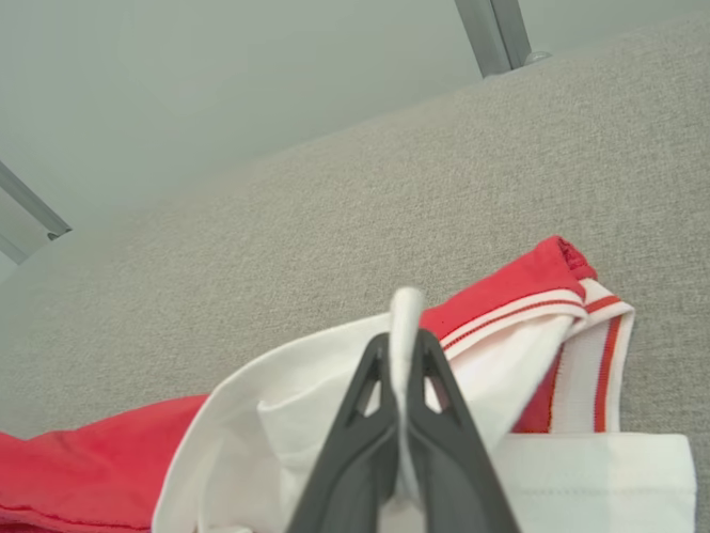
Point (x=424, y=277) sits 9.6 inches from the camera.
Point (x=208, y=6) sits 28.9 inches from the camera.
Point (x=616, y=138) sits 10.0 inches from the camera.
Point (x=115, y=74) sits 33.5 inches from the camera.
